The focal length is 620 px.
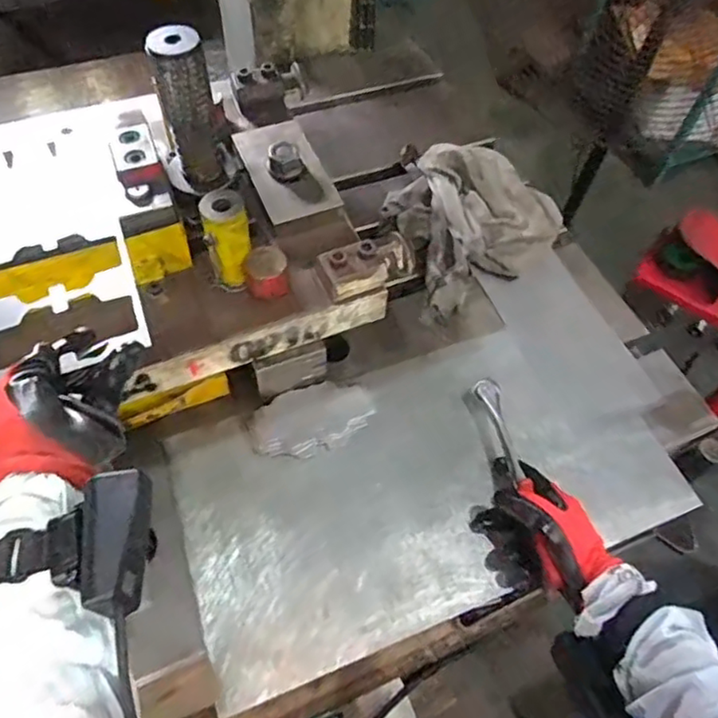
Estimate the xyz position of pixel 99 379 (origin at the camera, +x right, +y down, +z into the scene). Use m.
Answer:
(-0.187, 0.012, 0.454)

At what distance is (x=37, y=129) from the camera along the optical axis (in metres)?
0.606

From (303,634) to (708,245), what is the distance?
2.958ft

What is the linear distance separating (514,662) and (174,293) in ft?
3.716

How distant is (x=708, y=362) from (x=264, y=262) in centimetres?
99.8

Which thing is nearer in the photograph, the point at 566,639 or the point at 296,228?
the point at 566,639

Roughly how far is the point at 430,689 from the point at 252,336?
3.341ft

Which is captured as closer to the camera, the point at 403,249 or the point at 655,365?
the point at 403,249

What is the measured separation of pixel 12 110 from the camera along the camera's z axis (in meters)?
1.205

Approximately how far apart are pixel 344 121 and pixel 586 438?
2.142 feet

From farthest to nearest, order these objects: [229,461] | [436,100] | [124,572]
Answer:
1. [436,100]
2. [229,461]
3. [124,572]

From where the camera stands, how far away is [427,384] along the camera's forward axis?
0.701 m

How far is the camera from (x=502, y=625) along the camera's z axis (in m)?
1.375

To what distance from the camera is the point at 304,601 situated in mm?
606

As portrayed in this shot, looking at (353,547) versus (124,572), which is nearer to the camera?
(124,572)

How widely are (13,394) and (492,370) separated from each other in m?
0.496

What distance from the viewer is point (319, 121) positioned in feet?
3.358

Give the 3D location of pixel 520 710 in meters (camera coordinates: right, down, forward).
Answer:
(0.324, 0.686, 1.332)

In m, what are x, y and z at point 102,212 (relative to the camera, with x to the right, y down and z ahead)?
(-0.229, -0.134, 0.544)

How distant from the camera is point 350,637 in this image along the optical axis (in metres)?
0.596

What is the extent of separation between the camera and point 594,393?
71.6 cm

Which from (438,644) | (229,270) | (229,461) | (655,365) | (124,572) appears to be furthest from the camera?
(438,644)

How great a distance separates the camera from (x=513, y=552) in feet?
1.948
